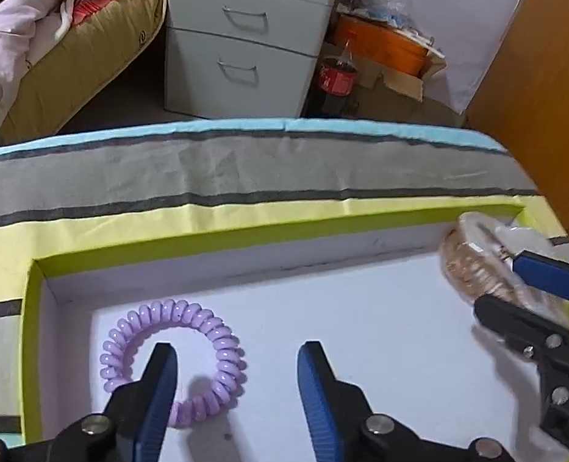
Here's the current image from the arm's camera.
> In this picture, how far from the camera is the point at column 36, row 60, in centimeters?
45.9 centimeters.
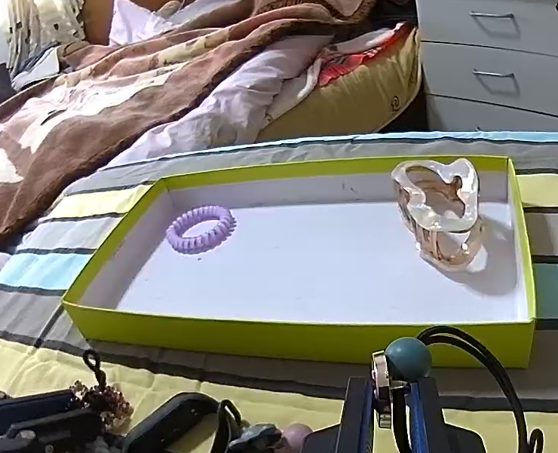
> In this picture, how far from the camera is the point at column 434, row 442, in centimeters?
8.3 centimeters.
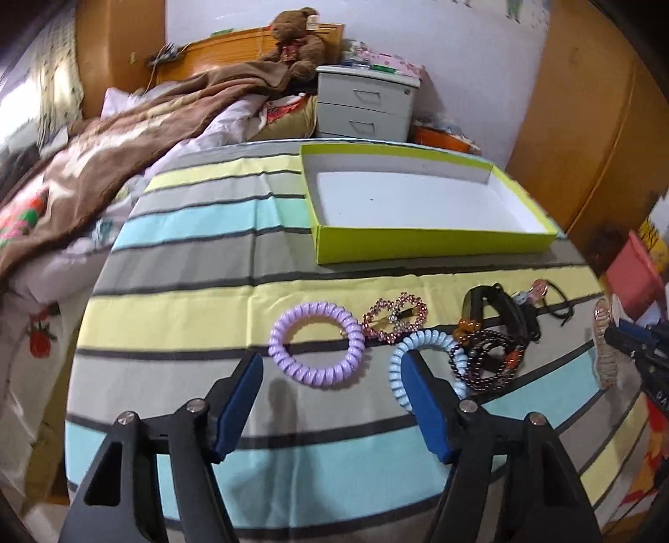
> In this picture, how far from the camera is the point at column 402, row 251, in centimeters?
18.4 centimeters.
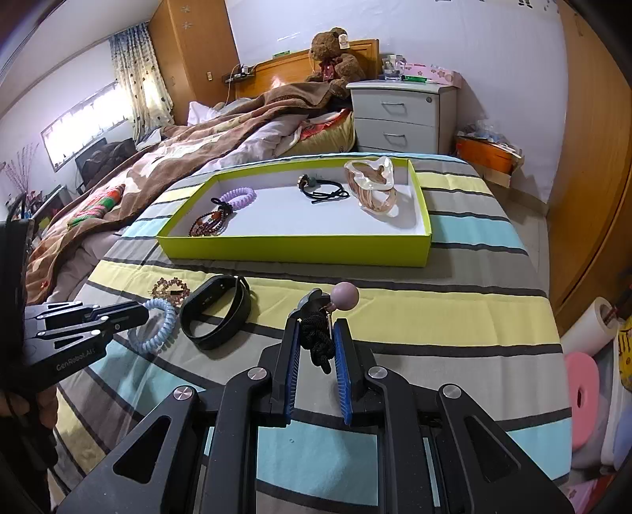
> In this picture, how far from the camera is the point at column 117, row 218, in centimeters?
53.9 centimeters.
